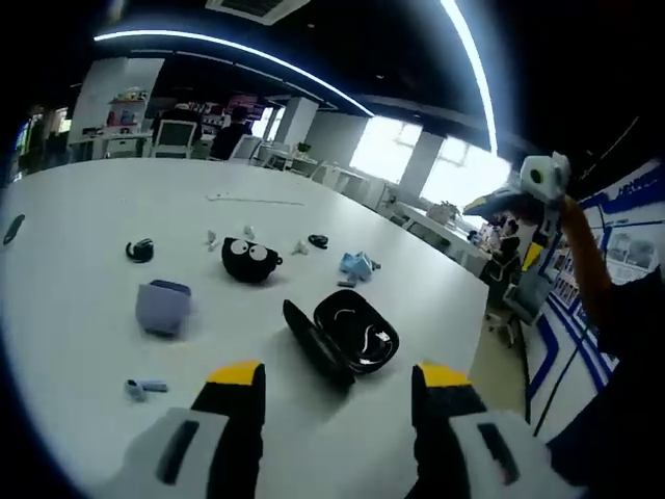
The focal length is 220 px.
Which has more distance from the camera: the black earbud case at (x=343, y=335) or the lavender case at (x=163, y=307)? the black earbud case
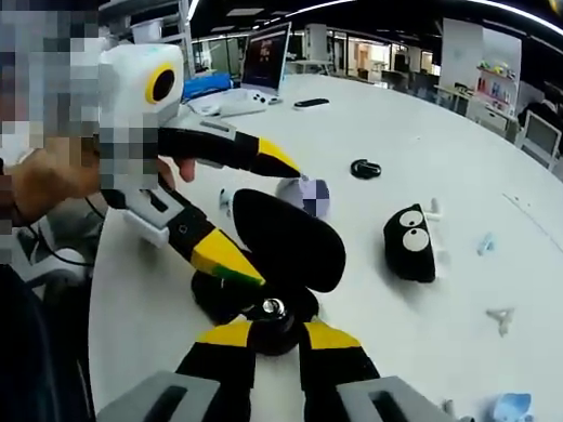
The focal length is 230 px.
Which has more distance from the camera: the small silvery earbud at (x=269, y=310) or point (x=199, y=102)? point (x=199, y=102)
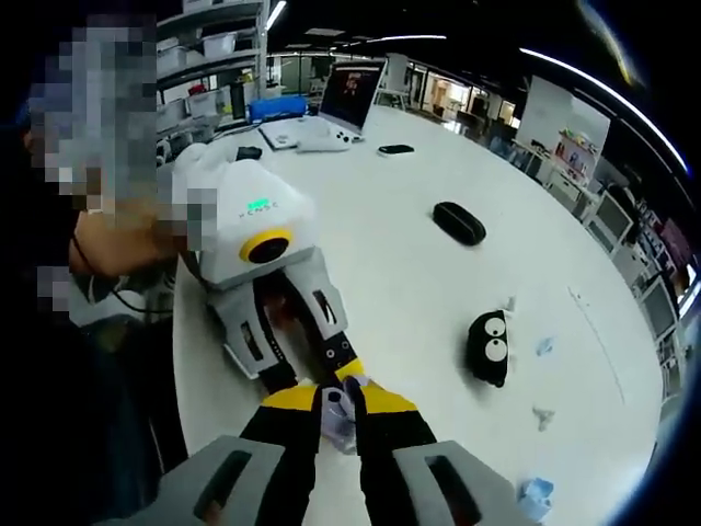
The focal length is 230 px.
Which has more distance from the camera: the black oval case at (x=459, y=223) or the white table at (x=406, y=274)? the black oval case
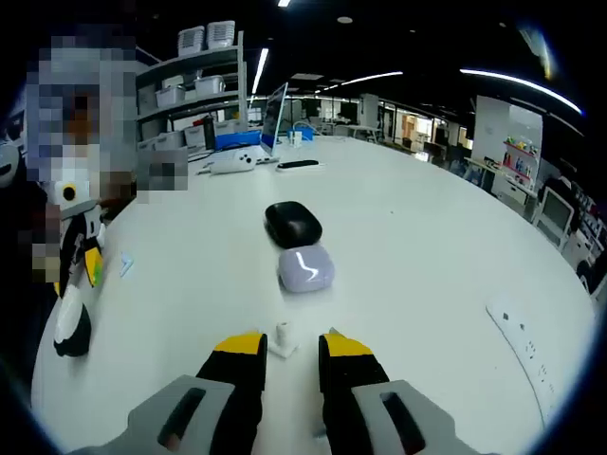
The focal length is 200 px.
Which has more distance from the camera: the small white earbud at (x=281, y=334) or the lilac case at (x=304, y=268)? the lilac case
